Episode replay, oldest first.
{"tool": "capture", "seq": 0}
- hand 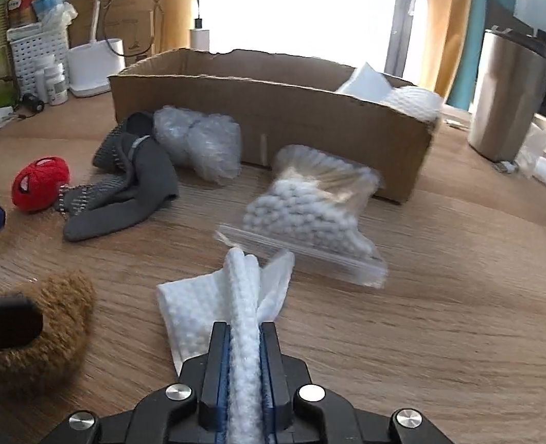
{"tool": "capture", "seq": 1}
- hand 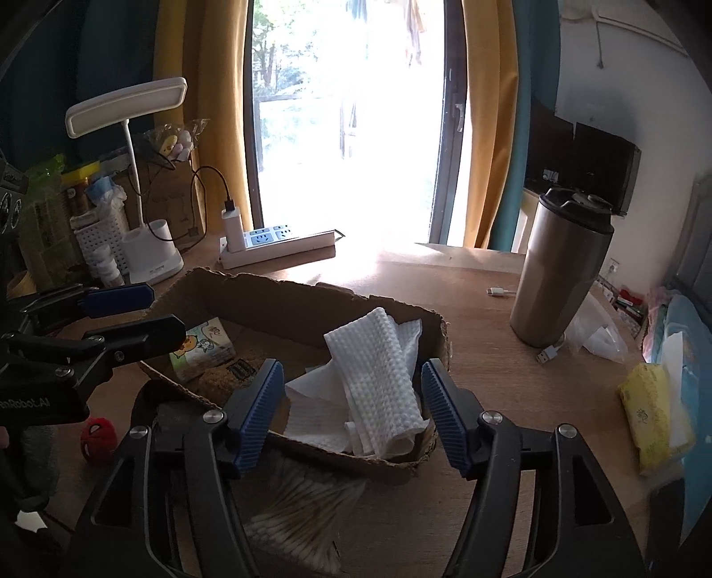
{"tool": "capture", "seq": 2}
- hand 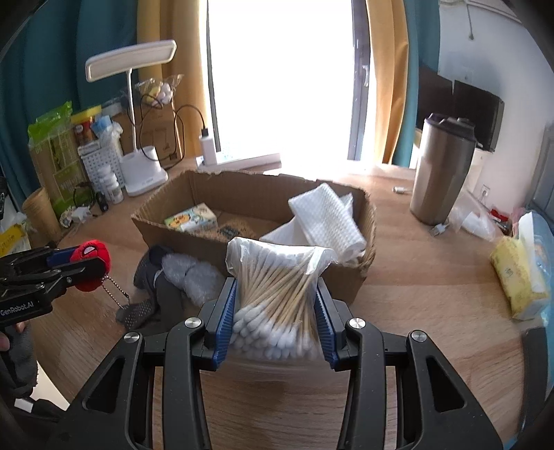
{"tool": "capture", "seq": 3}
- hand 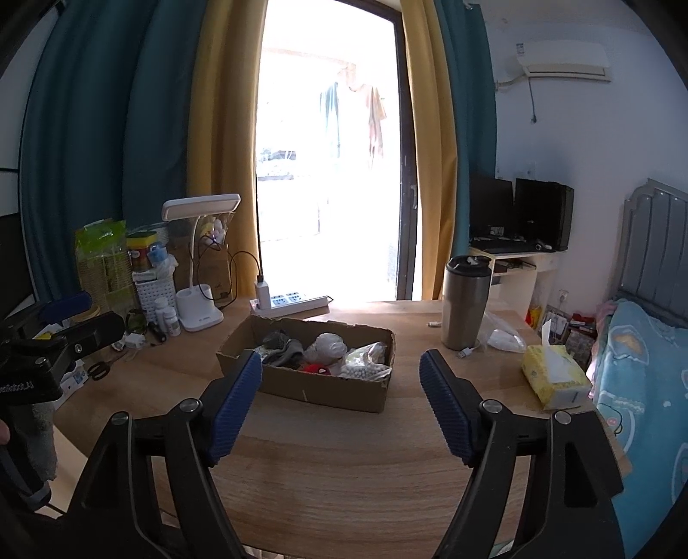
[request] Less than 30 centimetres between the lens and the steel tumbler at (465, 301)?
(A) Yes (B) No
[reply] B
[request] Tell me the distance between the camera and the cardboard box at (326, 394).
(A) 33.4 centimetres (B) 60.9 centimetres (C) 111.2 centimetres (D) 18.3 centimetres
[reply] A
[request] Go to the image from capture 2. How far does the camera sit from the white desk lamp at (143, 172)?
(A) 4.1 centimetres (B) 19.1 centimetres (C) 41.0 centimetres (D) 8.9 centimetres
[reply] C
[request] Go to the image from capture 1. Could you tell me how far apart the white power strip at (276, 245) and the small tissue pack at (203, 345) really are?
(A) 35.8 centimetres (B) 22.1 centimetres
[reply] B
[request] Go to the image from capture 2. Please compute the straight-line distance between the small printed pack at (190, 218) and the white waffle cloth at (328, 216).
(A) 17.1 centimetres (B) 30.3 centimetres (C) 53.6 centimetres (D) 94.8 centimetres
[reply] A
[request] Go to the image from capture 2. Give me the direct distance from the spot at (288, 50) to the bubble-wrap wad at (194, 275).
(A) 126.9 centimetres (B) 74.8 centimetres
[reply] A
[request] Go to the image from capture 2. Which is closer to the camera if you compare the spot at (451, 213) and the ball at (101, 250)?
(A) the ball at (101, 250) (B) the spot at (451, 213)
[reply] A
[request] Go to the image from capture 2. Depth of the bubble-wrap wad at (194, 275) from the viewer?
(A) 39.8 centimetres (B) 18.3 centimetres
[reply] B
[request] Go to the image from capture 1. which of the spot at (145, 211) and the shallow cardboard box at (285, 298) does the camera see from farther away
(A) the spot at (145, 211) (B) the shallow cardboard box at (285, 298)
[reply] A
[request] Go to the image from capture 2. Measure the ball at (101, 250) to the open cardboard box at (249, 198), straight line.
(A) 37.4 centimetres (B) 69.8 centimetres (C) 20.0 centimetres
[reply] C
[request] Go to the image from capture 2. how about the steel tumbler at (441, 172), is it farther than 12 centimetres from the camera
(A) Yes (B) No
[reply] A
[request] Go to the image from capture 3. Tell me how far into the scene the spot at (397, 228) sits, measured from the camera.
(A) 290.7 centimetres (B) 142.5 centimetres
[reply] B
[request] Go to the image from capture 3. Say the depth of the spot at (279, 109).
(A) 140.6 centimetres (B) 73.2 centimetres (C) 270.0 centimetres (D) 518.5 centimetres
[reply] A
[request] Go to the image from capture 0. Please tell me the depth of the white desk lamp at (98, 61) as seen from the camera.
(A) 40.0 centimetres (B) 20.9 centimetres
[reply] A
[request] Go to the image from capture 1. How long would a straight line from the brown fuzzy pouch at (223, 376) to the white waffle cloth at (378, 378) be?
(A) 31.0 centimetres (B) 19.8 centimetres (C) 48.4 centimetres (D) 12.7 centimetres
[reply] D
